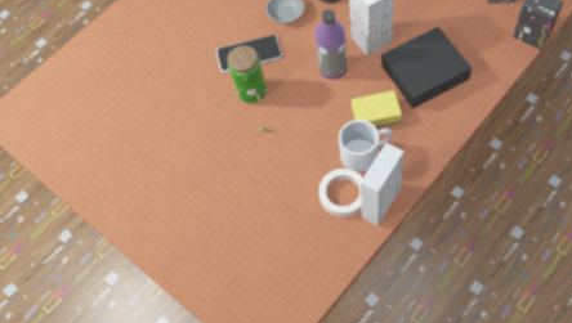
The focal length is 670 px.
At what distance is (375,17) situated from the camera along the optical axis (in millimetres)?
1492

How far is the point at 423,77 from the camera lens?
1506 millimetres

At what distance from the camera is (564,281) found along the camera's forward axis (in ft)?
6.50

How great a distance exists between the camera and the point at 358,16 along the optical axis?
4.985 ft

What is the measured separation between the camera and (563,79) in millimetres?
2297

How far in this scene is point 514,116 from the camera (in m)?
2.25

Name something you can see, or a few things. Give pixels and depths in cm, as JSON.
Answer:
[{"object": "bottle", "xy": [331, 46], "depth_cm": 147.6}]

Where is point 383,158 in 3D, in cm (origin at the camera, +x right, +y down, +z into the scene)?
(19.0, -0.5, 128.6)

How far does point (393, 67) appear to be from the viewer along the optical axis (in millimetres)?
1528

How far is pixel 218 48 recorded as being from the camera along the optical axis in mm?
1662

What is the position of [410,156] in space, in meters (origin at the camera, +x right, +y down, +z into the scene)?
(0.279, -0.011, 1.476)

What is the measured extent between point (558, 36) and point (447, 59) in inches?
42.73

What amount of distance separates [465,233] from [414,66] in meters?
0.77
